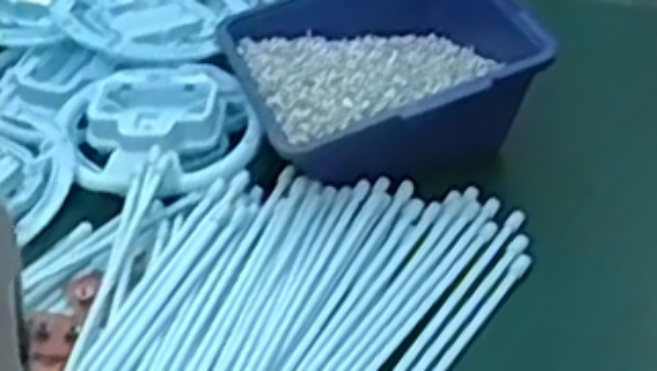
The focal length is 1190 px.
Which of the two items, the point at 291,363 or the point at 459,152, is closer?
the point at 291,363

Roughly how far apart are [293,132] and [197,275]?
0.083 m

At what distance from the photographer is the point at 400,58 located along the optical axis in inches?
23.93

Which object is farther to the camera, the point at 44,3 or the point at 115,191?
the point at 44,3

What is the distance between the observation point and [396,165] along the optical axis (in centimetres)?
56.7

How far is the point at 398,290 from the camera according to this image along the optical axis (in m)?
0.535

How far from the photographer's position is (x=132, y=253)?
1.747 ft

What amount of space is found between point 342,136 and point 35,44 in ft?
0.644

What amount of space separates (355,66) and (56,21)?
0.552ft

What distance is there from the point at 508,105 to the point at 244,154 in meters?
0.127

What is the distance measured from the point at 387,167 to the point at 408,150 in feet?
0.044

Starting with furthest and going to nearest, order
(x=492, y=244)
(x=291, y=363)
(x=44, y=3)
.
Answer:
(x=44, y=3) → (x=492, y=244) → (x=291, y=363)

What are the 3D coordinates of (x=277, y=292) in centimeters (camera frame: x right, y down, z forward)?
(-2.3, 4.7, 52.2)

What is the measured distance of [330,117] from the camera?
0.558 meters

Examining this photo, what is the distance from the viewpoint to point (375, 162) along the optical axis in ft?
1.846

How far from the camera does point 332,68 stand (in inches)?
23.38

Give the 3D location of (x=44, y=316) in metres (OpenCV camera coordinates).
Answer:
(-0.121, 0.056, 0.503)

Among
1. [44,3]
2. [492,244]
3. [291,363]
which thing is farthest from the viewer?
[44,3]

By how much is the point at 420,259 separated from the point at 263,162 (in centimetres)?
8.7

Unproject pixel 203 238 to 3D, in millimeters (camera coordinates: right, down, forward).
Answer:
(-56, 24, 535)

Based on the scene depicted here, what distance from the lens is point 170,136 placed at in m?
0.559

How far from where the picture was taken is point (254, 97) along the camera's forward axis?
1.911 ft

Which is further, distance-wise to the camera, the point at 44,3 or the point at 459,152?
the point at 44,3
